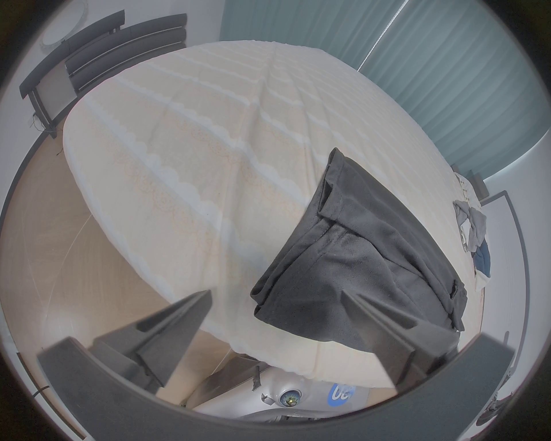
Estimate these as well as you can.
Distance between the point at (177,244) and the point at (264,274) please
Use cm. 7.4 cm
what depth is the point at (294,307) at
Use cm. 11.1 cm
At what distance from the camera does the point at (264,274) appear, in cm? 11.6 cm
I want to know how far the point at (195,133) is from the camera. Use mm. 140 mm
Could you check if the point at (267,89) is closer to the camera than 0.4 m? yes
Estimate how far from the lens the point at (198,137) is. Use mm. 140 mm
